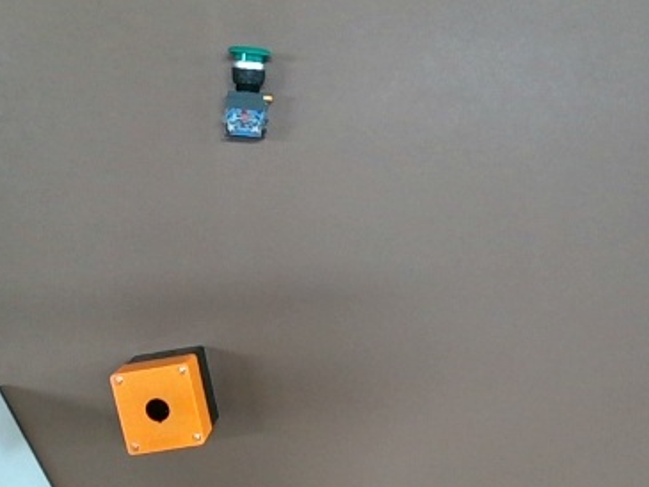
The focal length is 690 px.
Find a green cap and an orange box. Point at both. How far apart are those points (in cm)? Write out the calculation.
Green cap: pixel (242, 52), depth ≈ 60.2 cm
Orange box: pixel (162, 390), depth ≈ 61.3 cm
Difference across the image ≈ 30.7 cm
Depth difference = 61.3 - 60.2 = 1.1 cm
Distance = sqrt(difference across the image^2 + depth difference^2) = sqrt(30.7^2 + 1.1^2) = 30.7 cm
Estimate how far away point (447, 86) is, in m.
0.62
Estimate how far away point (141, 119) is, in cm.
63.3
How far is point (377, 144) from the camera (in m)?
0.64
